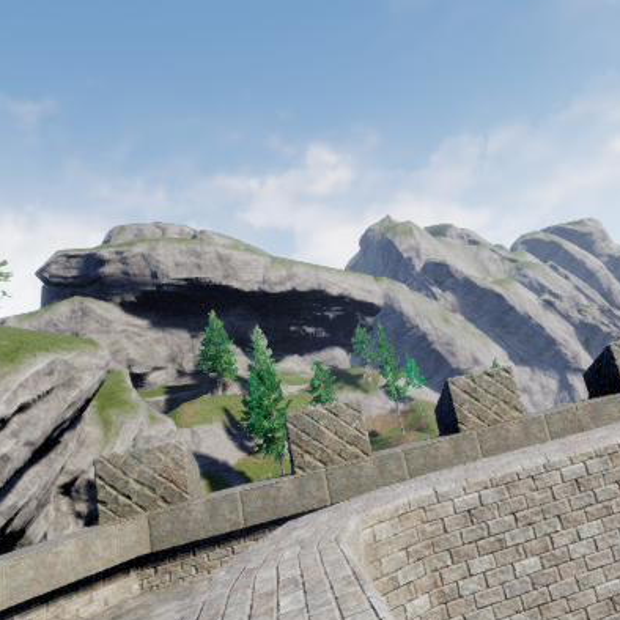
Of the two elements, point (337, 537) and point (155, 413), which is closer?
point (337, 537)

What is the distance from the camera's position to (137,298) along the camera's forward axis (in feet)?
266

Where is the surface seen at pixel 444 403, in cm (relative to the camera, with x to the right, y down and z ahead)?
(262, 178, 950)

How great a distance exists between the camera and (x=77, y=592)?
7.45 metres

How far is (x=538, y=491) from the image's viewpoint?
4.57 m

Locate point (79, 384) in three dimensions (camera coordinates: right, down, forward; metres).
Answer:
(-18.99, 6.14, 46.05)

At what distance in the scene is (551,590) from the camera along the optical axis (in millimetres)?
4391

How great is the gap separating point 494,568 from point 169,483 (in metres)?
5.67

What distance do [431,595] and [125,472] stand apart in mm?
5769

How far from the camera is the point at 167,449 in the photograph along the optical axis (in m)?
8.69

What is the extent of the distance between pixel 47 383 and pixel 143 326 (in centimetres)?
4008

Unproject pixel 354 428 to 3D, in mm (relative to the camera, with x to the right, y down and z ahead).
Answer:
(839, 2056, 8907)

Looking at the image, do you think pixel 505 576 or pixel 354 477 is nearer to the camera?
pixel 505 576

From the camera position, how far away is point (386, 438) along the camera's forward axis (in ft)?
241

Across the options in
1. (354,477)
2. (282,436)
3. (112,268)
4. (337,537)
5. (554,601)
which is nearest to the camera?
(337,537)

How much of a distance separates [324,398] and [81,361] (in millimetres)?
34086

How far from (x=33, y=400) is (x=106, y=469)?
1444 inches

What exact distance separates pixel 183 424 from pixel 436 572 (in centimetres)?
6554

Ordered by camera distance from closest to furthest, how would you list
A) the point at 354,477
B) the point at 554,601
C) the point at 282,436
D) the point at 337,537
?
the point at 337,537 < the point at 554,601 < the point at 354,477 < the point at 282,436

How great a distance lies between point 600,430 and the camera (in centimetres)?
547

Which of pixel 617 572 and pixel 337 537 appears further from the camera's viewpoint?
pixel 617 572

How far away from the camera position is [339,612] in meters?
2.26

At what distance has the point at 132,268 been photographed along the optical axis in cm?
8009
